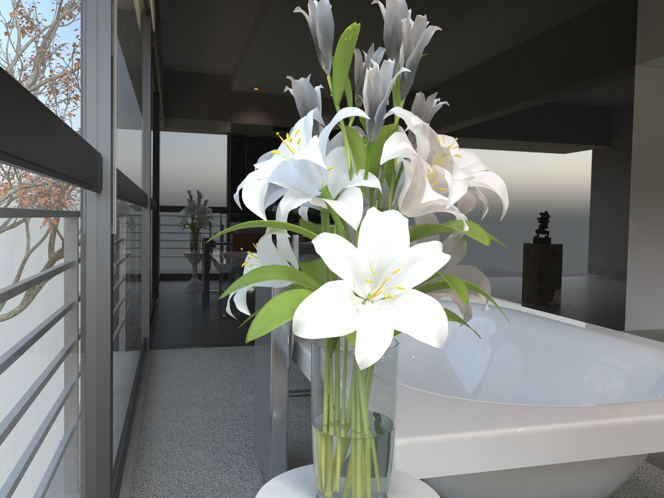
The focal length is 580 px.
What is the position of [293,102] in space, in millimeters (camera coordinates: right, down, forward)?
(-282, -1025, 4195)

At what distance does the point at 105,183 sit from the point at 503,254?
152 inches

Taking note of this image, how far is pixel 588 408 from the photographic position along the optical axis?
135 centimetres

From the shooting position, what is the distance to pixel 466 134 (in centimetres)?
458

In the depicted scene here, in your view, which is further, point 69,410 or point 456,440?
point 69,410

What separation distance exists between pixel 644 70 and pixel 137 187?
445 centimetres

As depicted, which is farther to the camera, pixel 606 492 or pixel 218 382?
pixel 218 382

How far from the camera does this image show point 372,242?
0.77m

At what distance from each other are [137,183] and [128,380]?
1413 mm

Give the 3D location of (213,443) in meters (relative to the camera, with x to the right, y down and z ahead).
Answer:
(-0.49, 0.83, 2.38)

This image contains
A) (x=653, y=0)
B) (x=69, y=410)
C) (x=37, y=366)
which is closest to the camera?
(x=37, y=366)

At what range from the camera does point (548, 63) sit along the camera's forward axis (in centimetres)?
475

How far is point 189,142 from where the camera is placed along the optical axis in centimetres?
401

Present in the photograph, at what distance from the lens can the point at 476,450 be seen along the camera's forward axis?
3.86 feet

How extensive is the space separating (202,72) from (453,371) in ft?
8.64

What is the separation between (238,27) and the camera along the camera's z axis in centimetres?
406

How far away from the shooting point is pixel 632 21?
4.95 meters

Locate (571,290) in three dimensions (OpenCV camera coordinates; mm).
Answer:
(2045, 401, 4908)

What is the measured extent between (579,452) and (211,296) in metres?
3.18

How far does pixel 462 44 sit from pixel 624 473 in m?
3.68

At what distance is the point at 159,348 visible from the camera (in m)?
4.02

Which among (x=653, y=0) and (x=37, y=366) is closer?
(x=37, y=366)

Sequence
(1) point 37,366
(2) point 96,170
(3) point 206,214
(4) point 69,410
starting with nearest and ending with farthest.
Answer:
(1) point 37,366
(2) point 96,170
(4) point 69,410
(3) point 206,214
